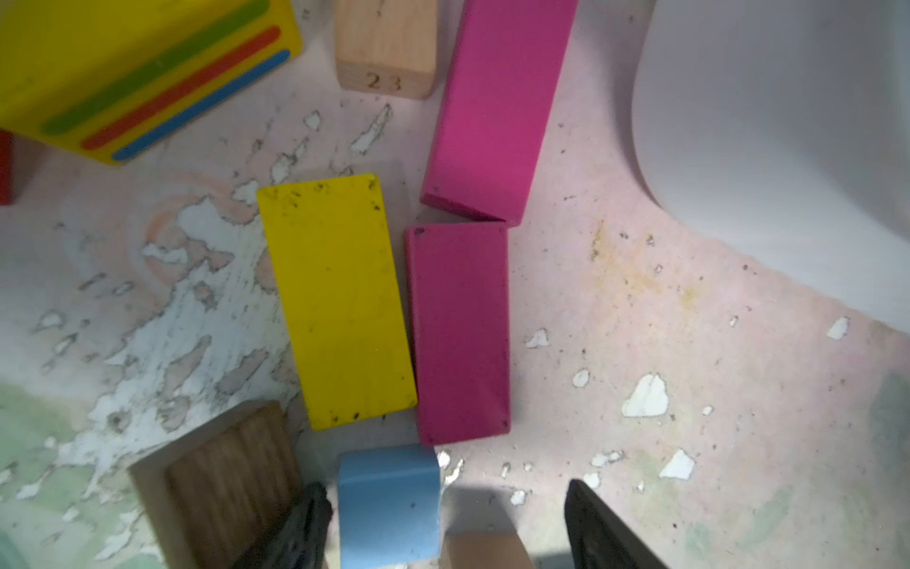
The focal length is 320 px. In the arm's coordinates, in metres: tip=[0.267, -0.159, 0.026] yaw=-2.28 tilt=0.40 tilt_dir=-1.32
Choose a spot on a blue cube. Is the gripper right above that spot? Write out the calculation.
Blue cube: at (386, 479)
Going straight down, the gripper lands at: (444, 485)
Error right in the image ≈ -0.017 m
Error up in the image ≈ 0.005 m
Image right, in the arm's axes = (cos(yaw), sin(yaw)) = (cos(-2.28), sin(-2.28)) = (-0.651, -0.759)
Image up, in the arm's axes = (-sin(yaw), cos(yaw)) = (0.759, -0.651)
Move = error right · image right + error up · image up = -0.017 · (-0.651, -0.759) + 0.005 · (0.759, -0.651) = (0.015, 0.010) m
New position = tip + move = (0.267, -0.159) + (0.015, 0.010) = (0.282, -0.149) m
Distance to move = √(0.015² + 0.010²) = 0.018 m
Lined up (within 0.02 m)? 0.018 < 0.02, so yes
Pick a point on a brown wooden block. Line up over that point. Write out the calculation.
Brown wooden block: at (219, 482)
Going straight down, the gripper lands at: (444, 485)
Error right in the image ≈ -0.056 m
Error up in the image ≈ 0.015 m
Image right, in the arm's axes = (cos(yaw), sin(yaw)) = (cos(-2.28), sin(-2.28)) = (-0.651, -0.759)
Image up, in the arm's axes = (-sin(yaw), cos(yaw)) = (0.759, -0.651)
Move = error right · image right + error up · image up = -0.056 · (-0.651, -0.759) + 0.015 · (0.759, -0.651) = (0.048, 0.033) m
New position = tip + move = (0.267, -0.159) + (0.048, 0.033) = (0.315, -0.126) m
Distance to move = √(0.048² + 0.033²) = 0.058 m
Lined up already (within 0.02 m)? 0.058 ≥ 0.02, so no
